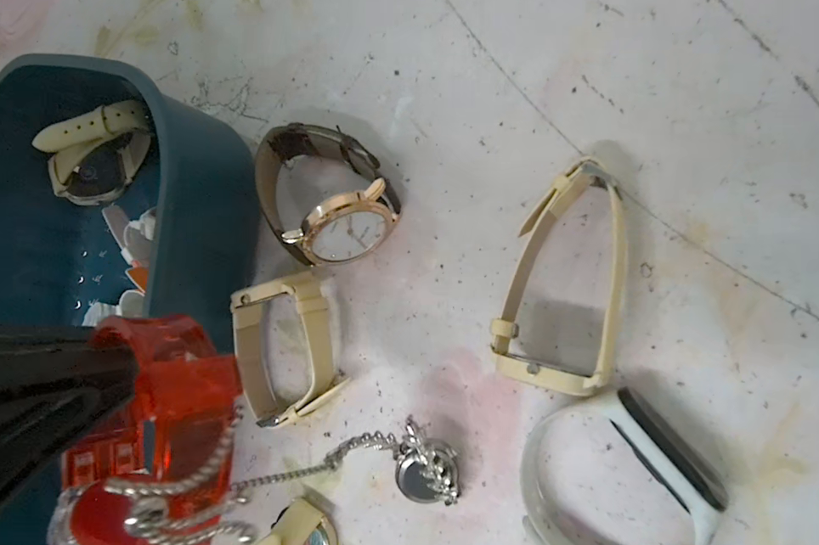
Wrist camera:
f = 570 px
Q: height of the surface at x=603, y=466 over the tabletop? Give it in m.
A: 0.000 metres
